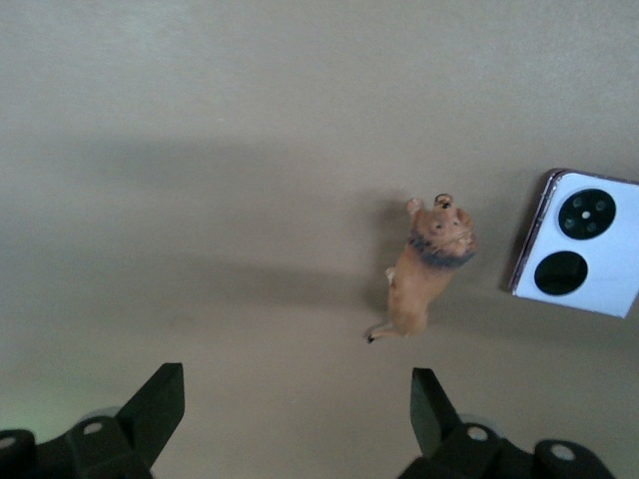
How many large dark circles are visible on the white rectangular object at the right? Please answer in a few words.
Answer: Two dark circles.
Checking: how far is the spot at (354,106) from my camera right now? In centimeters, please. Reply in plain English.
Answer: 23.6 cm or so.
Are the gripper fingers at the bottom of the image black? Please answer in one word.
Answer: Yes
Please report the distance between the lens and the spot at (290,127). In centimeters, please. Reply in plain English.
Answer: About 24.5 cm.
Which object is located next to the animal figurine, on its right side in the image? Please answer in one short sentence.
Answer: A white rectangular object resembling a smartphone is to the right of the figurine.
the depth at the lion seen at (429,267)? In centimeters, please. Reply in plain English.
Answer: The lion seen at (429,267) sits about 19.5 cm away.
